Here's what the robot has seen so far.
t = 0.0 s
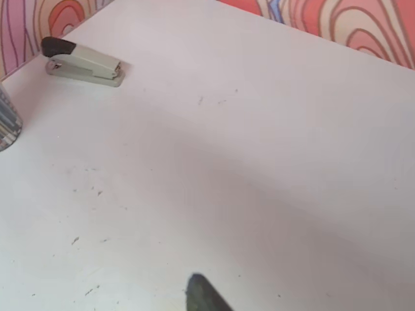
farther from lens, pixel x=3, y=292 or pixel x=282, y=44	pixel x=282, y=44
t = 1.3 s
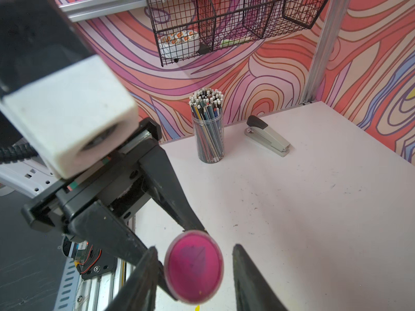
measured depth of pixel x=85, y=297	32.9 centimetres
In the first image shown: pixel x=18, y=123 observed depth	44.8 centimetres
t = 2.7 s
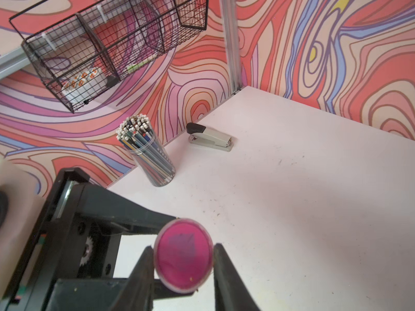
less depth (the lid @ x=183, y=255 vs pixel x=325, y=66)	the lid @ x=183, y=255
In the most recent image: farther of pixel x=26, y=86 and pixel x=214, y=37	pixel x=214, y=37
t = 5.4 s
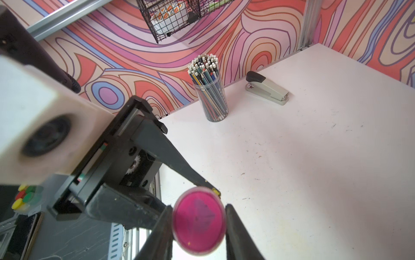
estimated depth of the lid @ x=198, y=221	8.3 centimetres
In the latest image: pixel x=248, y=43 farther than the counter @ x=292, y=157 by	20.1 centimetres
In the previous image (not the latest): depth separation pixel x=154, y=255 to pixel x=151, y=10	35.7 centimetres
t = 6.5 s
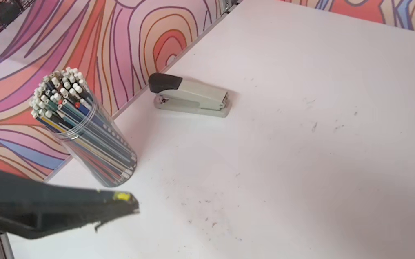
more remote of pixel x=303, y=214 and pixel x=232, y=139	pixel x=232, y=139
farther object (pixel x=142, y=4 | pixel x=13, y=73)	pixel x=142, y=4
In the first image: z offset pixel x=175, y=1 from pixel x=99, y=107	15.7 centimetres
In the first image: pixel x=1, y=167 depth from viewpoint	42.4 centimetres
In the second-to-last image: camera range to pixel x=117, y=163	11.2 centimetres
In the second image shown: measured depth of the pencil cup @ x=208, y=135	46.7 centimetres
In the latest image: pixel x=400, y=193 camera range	37.1 centimetres
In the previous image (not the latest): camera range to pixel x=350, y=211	27.7 centimetres
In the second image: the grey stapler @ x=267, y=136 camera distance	53.3 centimetres
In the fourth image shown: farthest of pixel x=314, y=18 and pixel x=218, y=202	pixel x=314, y=18
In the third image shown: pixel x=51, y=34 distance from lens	33.6 centimetres
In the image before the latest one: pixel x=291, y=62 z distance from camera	55.1 centimetres
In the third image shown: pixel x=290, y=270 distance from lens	32.1 centimetres
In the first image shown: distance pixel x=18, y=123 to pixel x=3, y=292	22.8 centimetres
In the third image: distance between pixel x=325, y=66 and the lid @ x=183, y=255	57.4 centimetres
